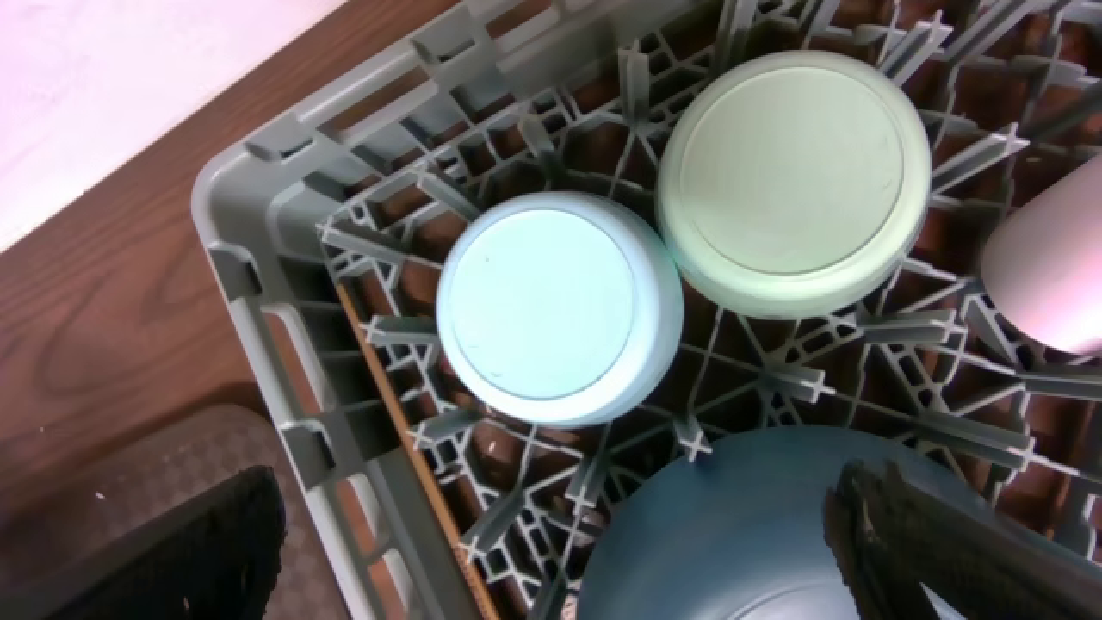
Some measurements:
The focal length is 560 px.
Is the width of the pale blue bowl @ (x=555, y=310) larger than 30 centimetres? no
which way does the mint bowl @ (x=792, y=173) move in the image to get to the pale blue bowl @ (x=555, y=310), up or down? down
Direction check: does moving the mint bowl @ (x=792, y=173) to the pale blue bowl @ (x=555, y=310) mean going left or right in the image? left
